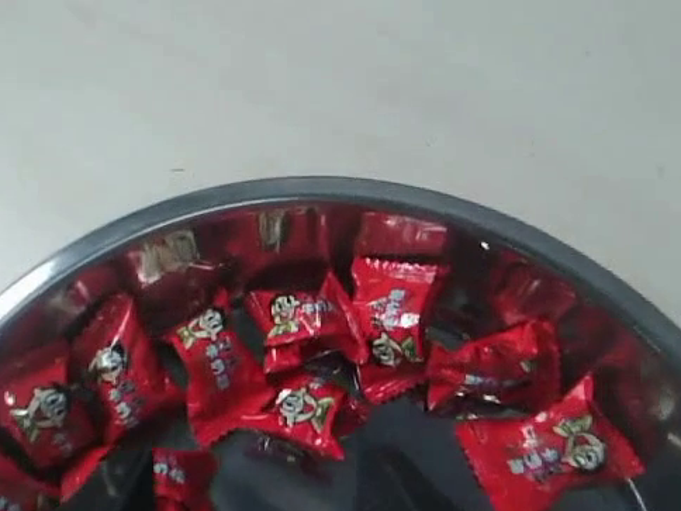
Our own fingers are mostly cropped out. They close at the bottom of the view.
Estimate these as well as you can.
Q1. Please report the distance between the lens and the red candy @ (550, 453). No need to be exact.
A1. The image puts the red candy @ (550, 453) at a depth of 7 inches.

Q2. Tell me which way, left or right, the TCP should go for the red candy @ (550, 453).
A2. With the gripper as reference, the red candy @ (550, 453) sits to the right.

